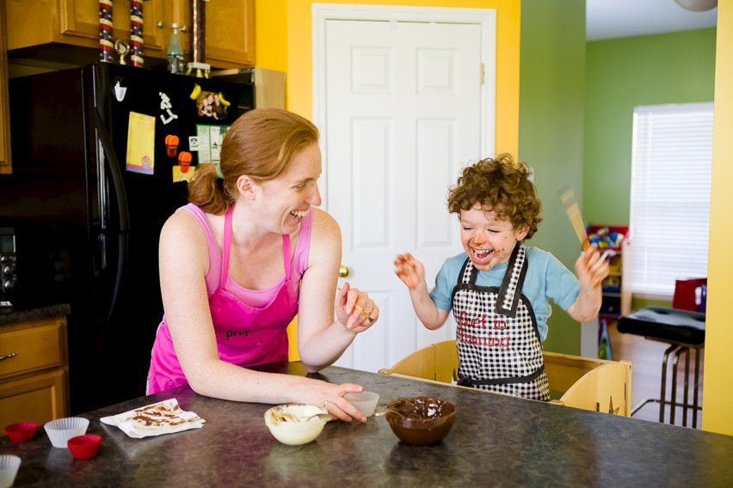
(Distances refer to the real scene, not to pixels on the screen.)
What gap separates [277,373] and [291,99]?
87.9 inches

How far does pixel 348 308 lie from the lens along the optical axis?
5.07ft

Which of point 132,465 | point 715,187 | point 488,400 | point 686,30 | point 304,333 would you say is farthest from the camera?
point 686,30

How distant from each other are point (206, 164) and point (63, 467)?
2.74 feet

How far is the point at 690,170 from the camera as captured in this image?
7.57 metres

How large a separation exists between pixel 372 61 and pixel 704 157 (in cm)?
531

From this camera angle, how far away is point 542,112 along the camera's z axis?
4016mm

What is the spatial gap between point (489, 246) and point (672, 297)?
6414 millimetres

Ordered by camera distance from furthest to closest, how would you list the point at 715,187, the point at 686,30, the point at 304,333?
1. the point at 686,30
2. the point at 715,187
3. the point at 304,333

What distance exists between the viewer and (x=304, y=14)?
3.55m

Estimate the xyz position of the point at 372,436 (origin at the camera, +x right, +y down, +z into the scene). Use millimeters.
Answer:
(12, 353, 1291)

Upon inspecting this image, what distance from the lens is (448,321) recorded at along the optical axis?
3715mm

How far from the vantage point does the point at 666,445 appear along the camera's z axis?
1245 millimetres

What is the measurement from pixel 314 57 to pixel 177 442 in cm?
263

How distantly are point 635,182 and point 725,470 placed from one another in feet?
23.6

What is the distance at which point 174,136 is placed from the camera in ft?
9.95

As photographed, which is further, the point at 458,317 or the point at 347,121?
the point at 347,121

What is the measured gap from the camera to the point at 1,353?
8.57 ft

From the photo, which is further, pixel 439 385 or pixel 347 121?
pixel 347 121

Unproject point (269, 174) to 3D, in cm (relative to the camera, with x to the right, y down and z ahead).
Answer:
(-22, -16, 160)

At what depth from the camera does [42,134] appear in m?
3.04

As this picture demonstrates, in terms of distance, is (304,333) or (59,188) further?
(59,188)

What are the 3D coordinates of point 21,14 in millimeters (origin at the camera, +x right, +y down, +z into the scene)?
(-1481, -989, 3035)
